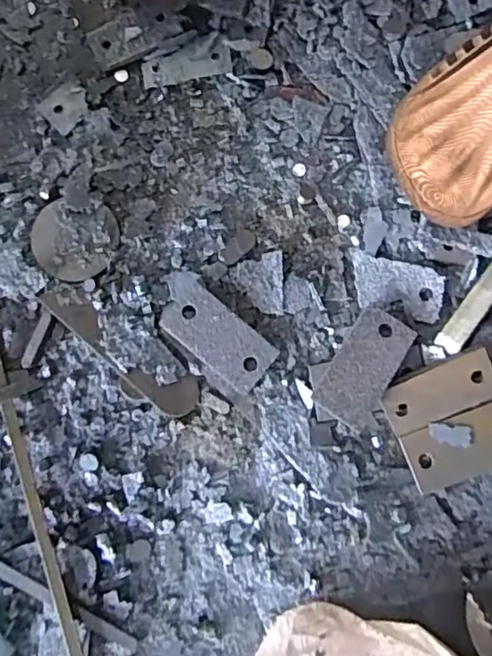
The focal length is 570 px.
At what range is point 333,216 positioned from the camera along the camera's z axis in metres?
0.525

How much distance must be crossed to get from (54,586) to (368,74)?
0.528m

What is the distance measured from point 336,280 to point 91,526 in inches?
11.80

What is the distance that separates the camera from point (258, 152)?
1.719ft

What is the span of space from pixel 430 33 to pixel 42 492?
55.5 cm

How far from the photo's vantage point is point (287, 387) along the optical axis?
20.74 inches

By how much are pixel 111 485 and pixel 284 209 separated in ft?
0.942

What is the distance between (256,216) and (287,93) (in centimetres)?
12.5

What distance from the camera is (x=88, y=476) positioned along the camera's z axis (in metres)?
0.535

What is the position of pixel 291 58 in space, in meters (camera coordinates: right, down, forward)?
(0.045, -0.266, 0.515)

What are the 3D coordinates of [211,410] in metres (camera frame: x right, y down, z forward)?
(-0.030, 0.066, 0.530)

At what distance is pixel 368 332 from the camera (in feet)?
1.661

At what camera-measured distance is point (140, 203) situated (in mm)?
530

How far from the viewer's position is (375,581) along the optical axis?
0.541 meters

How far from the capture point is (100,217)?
52.1cm

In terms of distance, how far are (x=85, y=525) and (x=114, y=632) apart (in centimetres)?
8.6

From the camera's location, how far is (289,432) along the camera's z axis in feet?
1.718

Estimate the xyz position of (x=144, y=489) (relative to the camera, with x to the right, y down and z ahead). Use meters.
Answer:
(-0.087, 0.131, 0.534)
